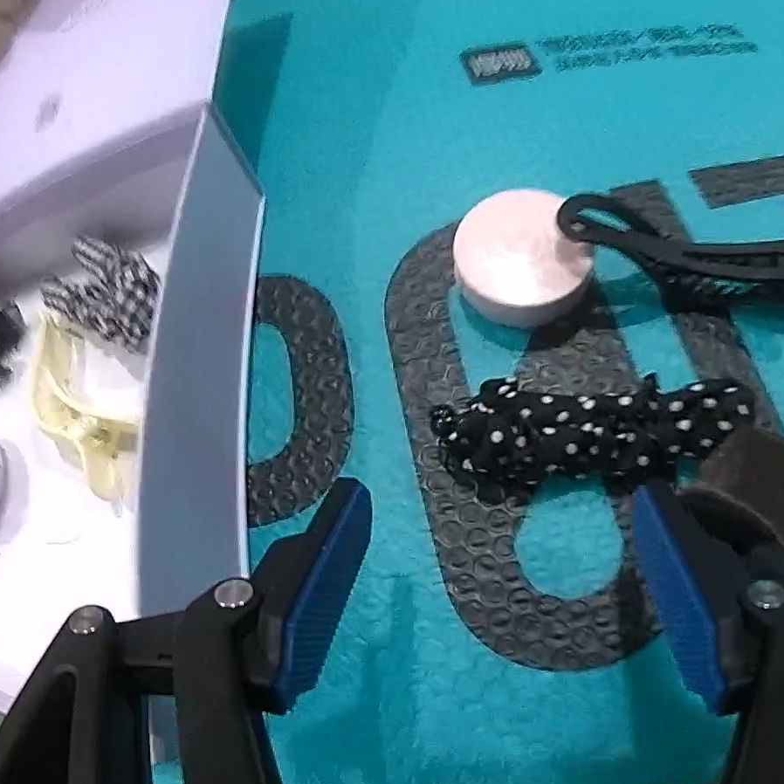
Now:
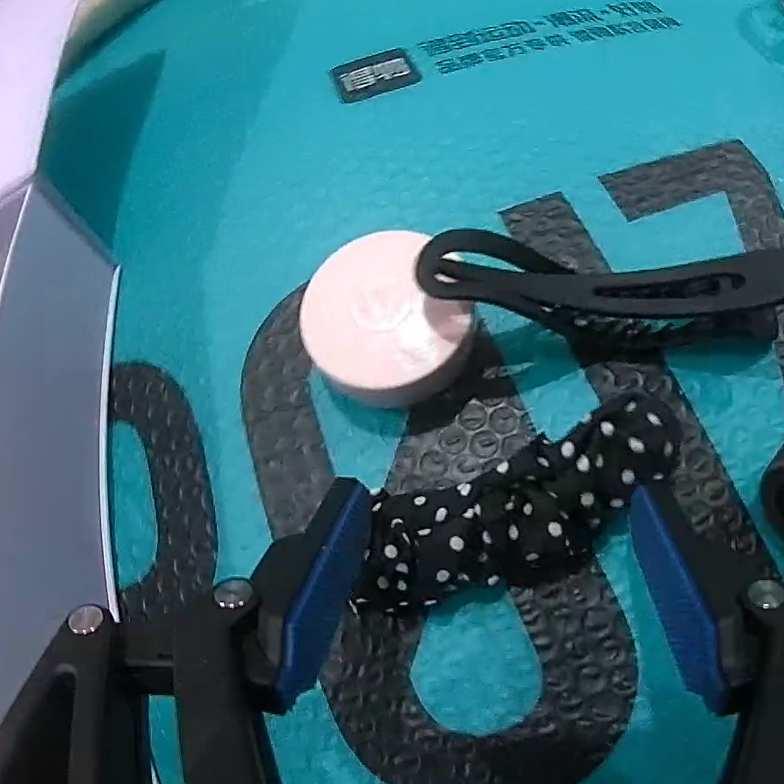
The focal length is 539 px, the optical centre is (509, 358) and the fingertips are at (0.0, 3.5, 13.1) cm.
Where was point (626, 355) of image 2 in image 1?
[703, 309]
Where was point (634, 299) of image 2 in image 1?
[712, 263]
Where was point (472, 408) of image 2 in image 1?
[582, 335]
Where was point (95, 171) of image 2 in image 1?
[235, 114]
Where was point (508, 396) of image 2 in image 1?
[610, 329]
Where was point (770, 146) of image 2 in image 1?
out of view
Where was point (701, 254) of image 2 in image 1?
[765, 237]
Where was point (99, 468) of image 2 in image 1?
[241, 361]
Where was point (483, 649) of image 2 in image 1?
[578, 525]
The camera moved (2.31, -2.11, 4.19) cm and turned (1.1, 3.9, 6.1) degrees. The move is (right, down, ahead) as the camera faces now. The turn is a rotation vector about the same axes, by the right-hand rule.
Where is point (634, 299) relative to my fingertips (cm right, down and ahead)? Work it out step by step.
Same point in image 1: (712, 263)
Lens distortion: too large to triangulate
Depth ~ 14.3 cm
Right of the camera = (x - centre x) * depth / focal length = (634 - 509) * 14.3 / 539 = 3.3 cm
Down from the camera = (y - centre y) * depth / focal length = (299 - 358) * 14.3 / 539 = -1.6 cm
From the fingertips = (right, down, depth) - fingertips = (3.3, -1.6, 14.3) - (0.0, 3.5, 13.1) = (3.3, -5.1, 1.2) cm
If I closed now, would that point be between the fingertips? no
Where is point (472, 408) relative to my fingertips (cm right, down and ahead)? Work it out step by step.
Same point in image 1: (582, 335)
Lens distortion: small
Corrected for the turn = (582, 335) rotated by (-1.1, -3.9, -6.1) degrees = (543, 340)
Parallax in x = 543 - 472 = 71 px
Pixels from centre = 543 - 509 = 34 px
Depth = (focal length * move right - pixels from centre * move ahead) / parallax = (539 * 2.31 - 34 * 4.19) / 71 = (1245.09 - 142.46) / 71 = 1102.63 / 71 = 15.5 cm
Right of the camera = (x - centre x) * depth / focal length = (472 - 509) * 15.5 / 539 = -1.1 cm
Down from the camera = (y - centre y) * depth / focal length = (408 - 358) * 15.5 / 539 = 1.4 cm
From the fingertips = (right, down, depth) - fingertips = (-1.1, 1.4, 15.5) - (0.0, 3.5, 13.1) = (-1.1, -2.1, 2.4) cm
If I closed now, would that point be between the fingertips? no
